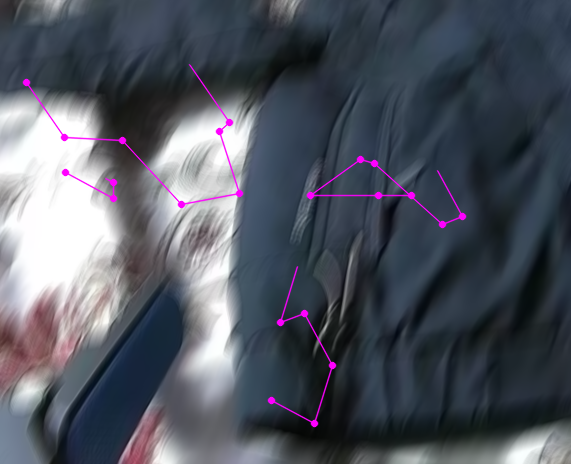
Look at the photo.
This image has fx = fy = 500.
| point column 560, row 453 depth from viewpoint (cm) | 20.8 |
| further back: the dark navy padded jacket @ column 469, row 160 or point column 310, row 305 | dark navy padded jacket @ column 469, row 160 |
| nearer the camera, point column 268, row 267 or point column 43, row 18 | point column 268, row 267 |
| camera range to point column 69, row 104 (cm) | 36.9 |
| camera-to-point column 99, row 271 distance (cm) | 25.9 |
